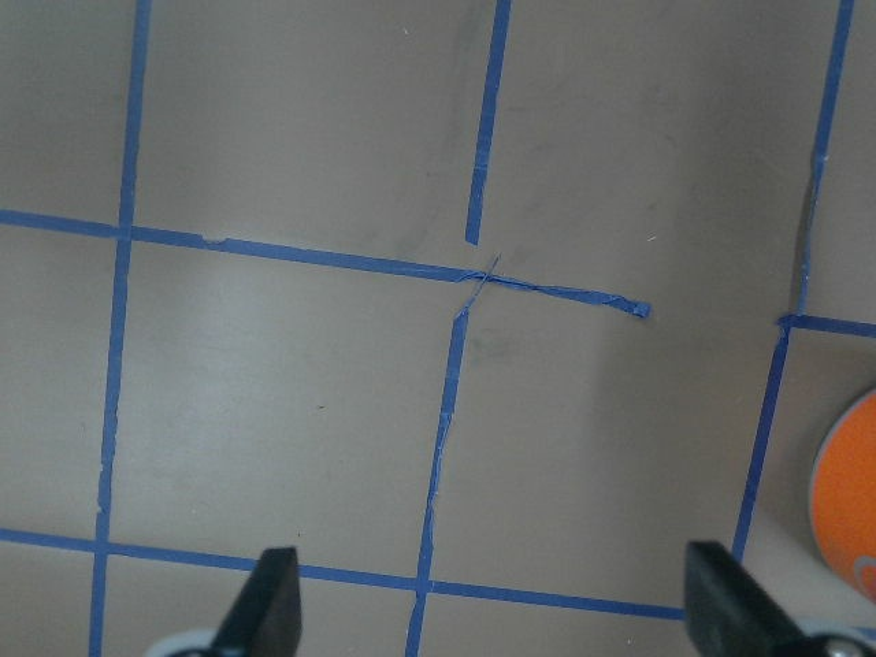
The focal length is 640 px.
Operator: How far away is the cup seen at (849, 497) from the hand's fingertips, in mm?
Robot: roughly 382 mm
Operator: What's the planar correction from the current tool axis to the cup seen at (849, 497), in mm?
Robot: 263 mm right; 83 mm down
